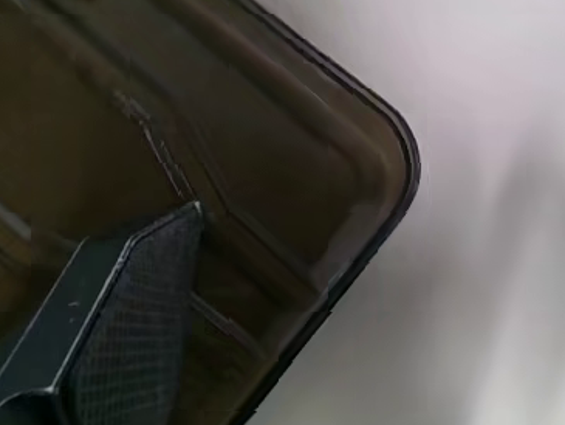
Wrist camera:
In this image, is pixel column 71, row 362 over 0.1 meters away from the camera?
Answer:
No
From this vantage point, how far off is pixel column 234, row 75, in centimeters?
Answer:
10.8 centimeters
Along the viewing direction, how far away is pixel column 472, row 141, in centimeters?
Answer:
11.8 centimeters
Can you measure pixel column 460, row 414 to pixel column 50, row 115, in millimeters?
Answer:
89 millimeters
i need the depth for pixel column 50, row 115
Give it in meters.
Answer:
0.108 meters
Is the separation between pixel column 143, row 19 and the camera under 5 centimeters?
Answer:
No
